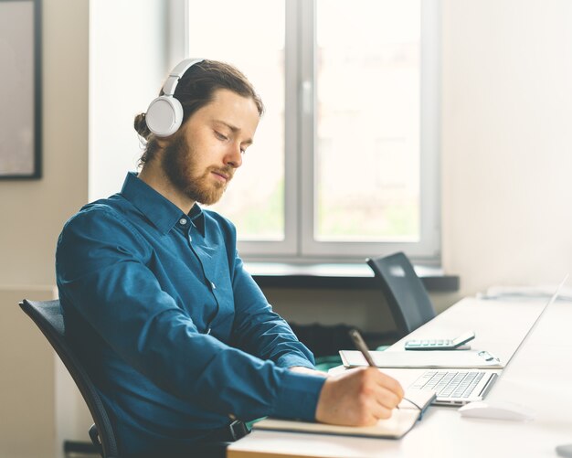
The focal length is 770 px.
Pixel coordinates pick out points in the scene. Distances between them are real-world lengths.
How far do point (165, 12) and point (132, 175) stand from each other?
2072mm

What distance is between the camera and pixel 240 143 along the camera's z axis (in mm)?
1616

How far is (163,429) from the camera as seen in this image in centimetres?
140

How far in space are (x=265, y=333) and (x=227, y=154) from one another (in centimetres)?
39

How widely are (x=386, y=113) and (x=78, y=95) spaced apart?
4.15 ft

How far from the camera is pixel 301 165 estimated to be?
3.30 metres

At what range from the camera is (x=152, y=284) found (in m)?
1.29

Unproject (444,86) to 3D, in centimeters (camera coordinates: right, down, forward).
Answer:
(62, -56, 300)

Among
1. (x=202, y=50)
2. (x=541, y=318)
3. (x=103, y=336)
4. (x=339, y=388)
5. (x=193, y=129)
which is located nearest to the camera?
(x=339, y=388)

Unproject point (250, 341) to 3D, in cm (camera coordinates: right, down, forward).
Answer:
(-8, 24, 166)

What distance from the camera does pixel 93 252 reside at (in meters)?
1.30

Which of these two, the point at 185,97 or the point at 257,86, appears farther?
the point at 257,86

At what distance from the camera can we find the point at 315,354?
116 inches

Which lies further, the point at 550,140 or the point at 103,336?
the point at 550,140

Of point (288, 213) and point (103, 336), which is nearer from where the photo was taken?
point (103, 336)

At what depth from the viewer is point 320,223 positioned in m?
3.31

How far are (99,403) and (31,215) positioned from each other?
1.78 metres

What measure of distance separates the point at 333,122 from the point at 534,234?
0.96 metres

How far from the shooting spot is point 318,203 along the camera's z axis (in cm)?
331

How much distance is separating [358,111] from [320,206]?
1.43 feet

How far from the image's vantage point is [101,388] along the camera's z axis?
4.46 feet

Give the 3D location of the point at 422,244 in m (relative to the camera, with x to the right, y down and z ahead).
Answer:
(0.57, 0.07, 3.21)

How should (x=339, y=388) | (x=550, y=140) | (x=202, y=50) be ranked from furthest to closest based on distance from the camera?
(x=202, y=50)
(x=550, y=140)
(x=339, y=388)
